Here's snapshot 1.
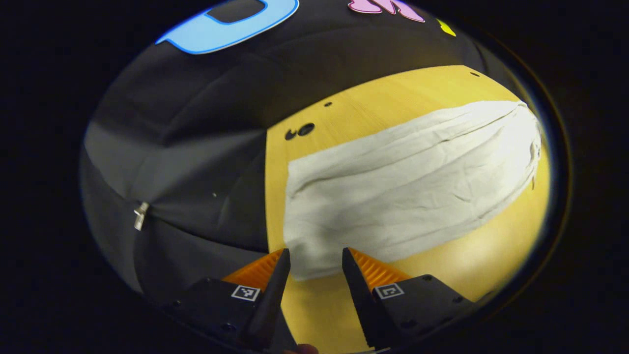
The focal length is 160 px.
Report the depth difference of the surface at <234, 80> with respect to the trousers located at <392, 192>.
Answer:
6.8 cm.
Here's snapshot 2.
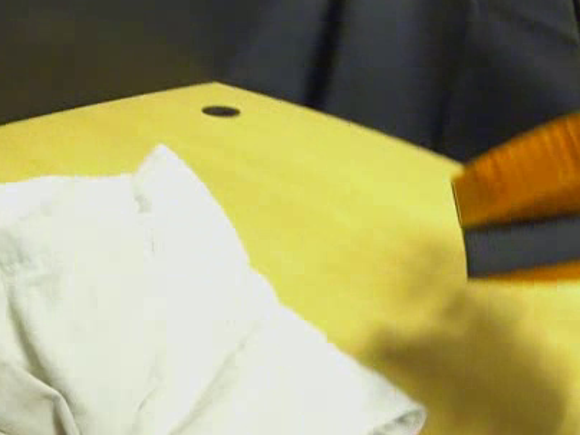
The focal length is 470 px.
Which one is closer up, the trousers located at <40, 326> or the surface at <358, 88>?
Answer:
The trousers located at <40, 326>.
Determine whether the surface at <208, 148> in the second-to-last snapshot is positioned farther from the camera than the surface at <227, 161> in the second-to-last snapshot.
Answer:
No.
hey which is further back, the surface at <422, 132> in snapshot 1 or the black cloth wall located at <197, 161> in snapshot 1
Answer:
The black cloth wall located at <197, 161> in snapshot 1.
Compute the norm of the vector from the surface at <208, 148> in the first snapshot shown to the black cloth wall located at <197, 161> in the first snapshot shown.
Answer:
6.5 cm.
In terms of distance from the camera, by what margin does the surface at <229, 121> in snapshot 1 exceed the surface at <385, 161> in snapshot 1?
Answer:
17.1 cm.
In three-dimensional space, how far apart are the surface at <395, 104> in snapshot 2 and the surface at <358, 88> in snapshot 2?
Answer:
8.2 cm.
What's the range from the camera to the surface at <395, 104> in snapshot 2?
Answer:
89.2 cm.
